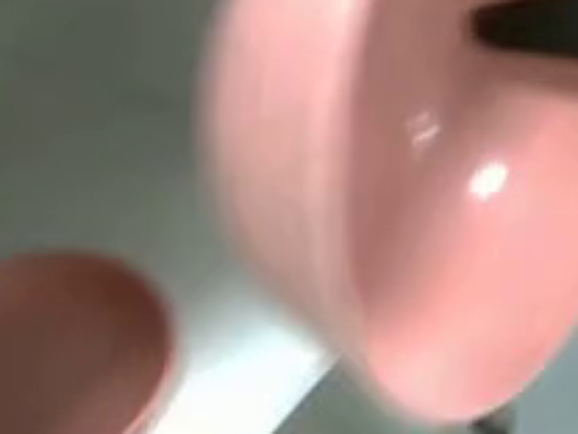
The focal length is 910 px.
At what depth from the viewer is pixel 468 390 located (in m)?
0.296

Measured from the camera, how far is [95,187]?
1.999ft

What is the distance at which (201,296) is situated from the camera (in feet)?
1.725

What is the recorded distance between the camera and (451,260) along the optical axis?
33.4 cm

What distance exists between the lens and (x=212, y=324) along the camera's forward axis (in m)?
0.507

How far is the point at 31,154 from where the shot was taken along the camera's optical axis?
2.112 feet

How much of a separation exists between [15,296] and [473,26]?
11.92 inches

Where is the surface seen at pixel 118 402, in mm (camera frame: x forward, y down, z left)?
(448, 92, 85)

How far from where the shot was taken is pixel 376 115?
321mm

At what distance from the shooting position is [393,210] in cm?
33.4

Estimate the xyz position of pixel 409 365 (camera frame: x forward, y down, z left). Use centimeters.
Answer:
(30.0, 4.9, -4.0)

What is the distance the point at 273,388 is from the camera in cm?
47.0

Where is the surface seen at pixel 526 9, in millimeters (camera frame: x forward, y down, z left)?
(305, -68, -79)

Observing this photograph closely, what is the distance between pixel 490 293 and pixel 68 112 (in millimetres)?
444

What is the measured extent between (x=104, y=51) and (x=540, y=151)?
1.415 ft

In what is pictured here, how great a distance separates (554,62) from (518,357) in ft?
0.342

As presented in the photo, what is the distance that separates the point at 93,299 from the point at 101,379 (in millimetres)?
56

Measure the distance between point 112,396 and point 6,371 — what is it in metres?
0.058
